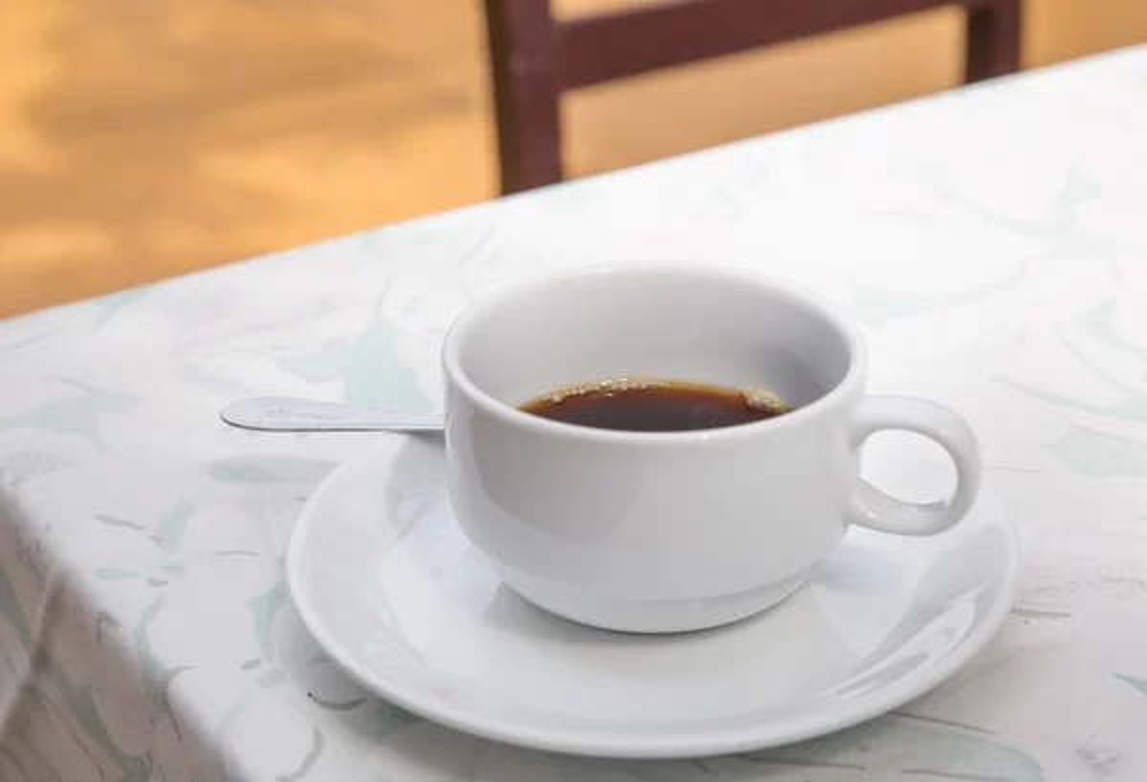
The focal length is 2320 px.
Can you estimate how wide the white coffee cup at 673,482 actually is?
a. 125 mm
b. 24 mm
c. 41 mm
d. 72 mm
d
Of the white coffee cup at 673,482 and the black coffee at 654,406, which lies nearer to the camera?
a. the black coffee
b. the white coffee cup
b
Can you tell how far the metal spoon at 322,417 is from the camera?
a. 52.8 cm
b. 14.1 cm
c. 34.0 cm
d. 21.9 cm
a
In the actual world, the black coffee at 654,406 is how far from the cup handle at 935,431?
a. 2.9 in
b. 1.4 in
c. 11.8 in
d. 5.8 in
a
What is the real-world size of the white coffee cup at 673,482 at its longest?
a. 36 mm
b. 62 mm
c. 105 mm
c
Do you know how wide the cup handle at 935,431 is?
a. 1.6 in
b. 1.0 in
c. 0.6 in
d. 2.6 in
b
